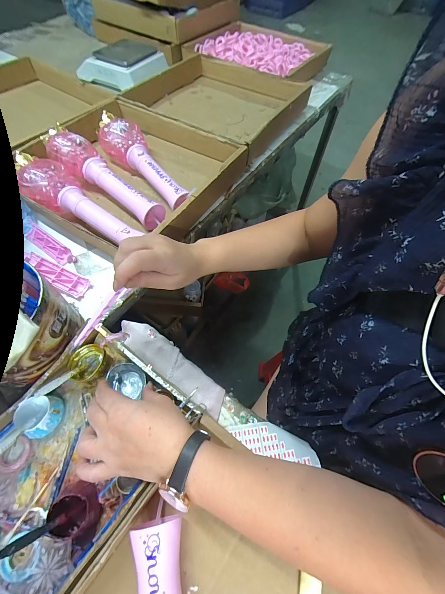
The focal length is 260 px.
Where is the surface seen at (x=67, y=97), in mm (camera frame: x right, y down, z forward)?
(-430, -555, 720)

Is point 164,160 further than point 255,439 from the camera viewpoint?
Yes

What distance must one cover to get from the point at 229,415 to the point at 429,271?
0.889ft

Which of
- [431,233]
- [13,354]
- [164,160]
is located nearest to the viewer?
[431,233]

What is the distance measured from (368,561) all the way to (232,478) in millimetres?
106

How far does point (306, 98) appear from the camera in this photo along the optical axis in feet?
2.274

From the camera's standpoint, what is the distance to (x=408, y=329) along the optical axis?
21.5 cm

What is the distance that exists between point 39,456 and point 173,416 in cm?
18.4

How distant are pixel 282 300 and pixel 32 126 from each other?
1.053 m

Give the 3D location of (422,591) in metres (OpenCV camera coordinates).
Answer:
(0.133, 0.195, 0.172)

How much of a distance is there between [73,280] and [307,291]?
104.8cm

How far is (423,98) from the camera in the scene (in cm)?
16.0

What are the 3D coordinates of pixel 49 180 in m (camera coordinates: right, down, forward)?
(-0.306, -0.207, 0.459)

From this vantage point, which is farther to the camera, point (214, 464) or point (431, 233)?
point (214, 464)

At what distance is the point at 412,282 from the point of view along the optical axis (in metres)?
0.186

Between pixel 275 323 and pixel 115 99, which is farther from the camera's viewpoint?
pixel 275 323

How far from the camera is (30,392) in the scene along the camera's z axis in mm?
307

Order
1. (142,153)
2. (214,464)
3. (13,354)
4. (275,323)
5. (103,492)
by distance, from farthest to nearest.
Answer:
(275,323) → (142,153) → (103,492) → (13,354) → (214,464)

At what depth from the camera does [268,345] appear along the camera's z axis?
1.143 meters

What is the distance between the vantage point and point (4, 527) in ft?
0.884

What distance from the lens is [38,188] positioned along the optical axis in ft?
1.490

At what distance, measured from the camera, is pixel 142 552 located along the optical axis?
0.232 metres

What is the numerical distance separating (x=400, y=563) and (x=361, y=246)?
0.761ft
